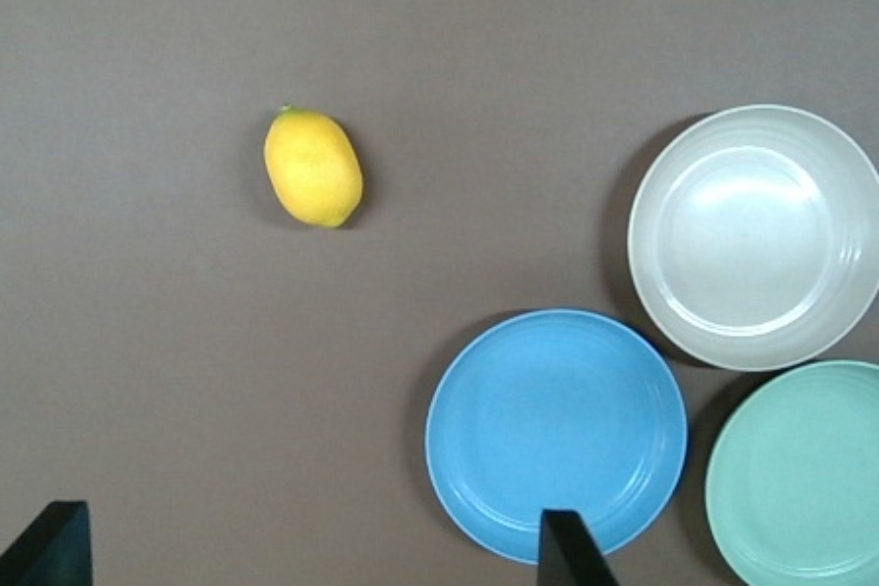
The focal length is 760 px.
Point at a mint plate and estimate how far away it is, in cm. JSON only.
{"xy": [830, 482], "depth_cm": 59.8}
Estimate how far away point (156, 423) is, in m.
0.593
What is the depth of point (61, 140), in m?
0.575
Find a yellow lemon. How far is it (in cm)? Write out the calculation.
Pixel: (315, 168)
Edges: (289, 107), (337, 227)
Span in the image = √((337 − 289)² + (227 − 107)²) = 129 px
True span ≈ 9.0 cm
Distance from the camera = focal length × true span ÷ span in the image = 760 × 9.0 ÷ 129 = 53.0 cm
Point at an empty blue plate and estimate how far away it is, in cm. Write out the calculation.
Pixel: (555, 435)
Edges: (425, 436), (687, 436)
Span in the image = 687 − 425 = 262 px
True span ≈ 19.8 cm
Distance from the camera = focal length × true span ÷ span in the image = 760 × 19.8 ÷ 262 = 57.4 cm
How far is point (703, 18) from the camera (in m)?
0.573
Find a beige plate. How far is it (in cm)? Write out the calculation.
Pixel: (756, 236)
Edges: (759, 105), (759, 370)
Span in the image = 370 − 105 = 265 px
True span ≈ 19.8 cm
Distance from the camera = focal length × true span ÷ span in the image = 760 × 19.8 ÷ 265 = 56.8 cm
